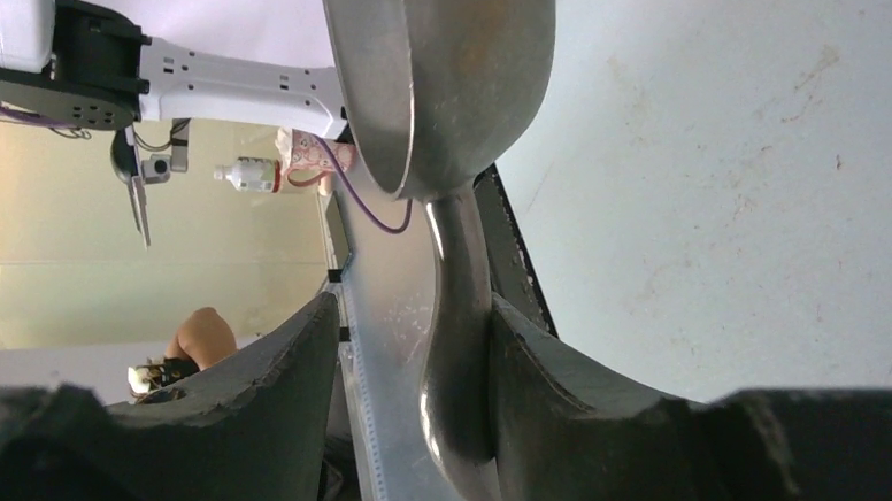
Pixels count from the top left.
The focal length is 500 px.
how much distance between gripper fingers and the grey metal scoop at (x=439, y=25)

79 millimeters

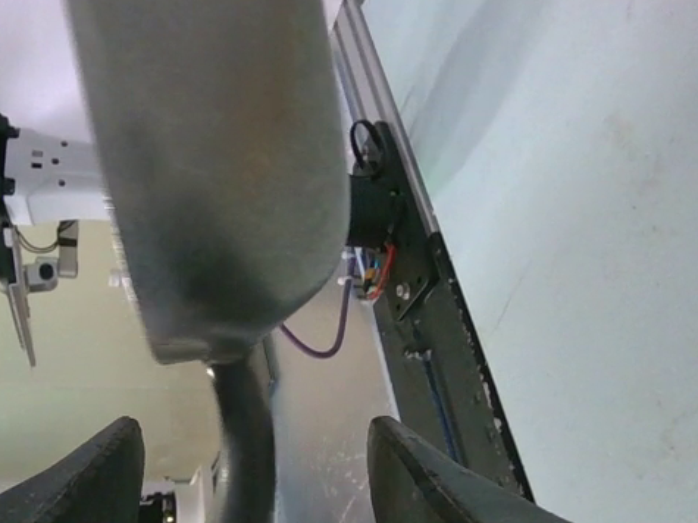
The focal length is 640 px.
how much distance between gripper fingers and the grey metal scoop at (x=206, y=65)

84 millimeters

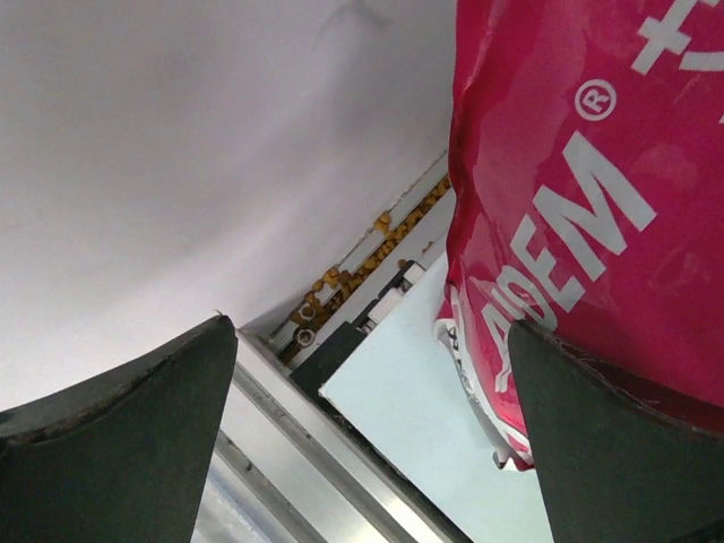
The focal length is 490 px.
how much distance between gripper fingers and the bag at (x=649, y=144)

92 millimeters

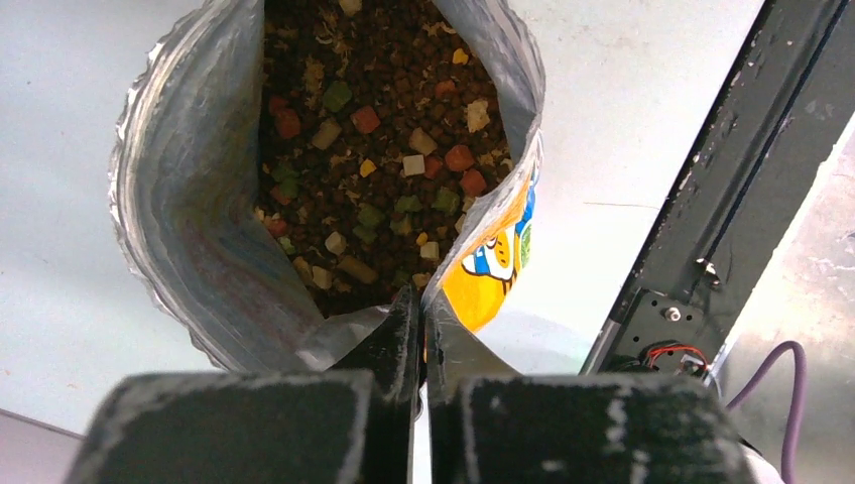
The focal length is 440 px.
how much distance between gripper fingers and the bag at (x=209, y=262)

85 millimeters

